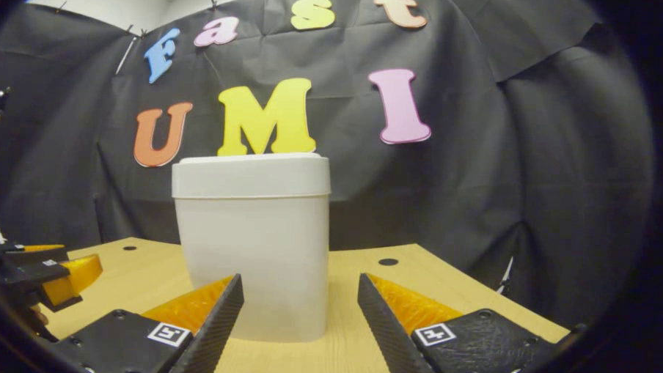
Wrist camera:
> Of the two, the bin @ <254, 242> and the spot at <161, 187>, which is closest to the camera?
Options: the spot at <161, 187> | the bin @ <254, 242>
the bin @ <254, 242>
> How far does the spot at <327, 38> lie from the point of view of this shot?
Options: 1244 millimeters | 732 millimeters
732 millimeters
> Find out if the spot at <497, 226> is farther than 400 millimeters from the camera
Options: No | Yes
Yes
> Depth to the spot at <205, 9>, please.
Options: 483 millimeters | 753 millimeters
753 millimeters
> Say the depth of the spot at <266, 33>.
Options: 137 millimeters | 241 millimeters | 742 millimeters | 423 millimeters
742 millimeters
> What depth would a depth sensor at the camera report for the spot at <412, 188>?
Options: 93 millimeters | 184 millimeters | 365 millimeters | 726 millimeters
726 millimeters
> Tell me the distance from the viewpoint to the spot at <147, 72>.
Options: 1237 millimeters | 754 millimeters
754 millimeters
